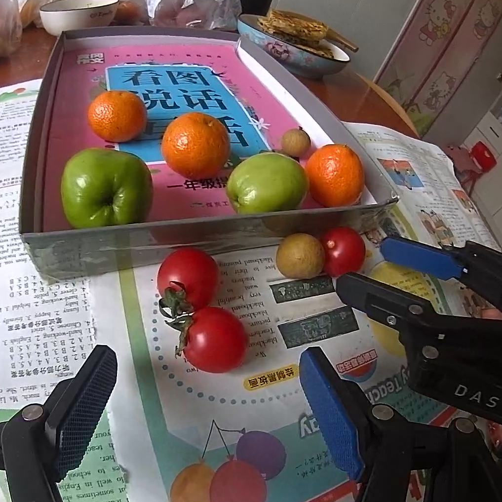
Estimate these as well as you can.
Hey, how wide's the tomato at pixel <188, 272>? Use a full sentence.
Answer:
The span of the tomato at pixel <188, 272> from edge to edge is 2.9 cm.
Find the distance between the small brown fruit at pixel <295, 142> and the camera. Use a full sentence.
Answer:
In camera coordinates, the small brown fruit at pixel <295, 142> has a depth of 20.5 cm.
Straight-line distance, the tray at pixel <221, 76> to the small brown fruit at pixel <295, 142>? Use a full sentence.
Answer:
The direct distance between the tray at pixel <221, 76> and the small brown fruit at pixel <295, 142> works out to 14.3 cm.
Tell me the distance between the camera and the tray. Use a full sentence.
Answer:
As far as I can tell, the tray is 27.7 cm from the camera.
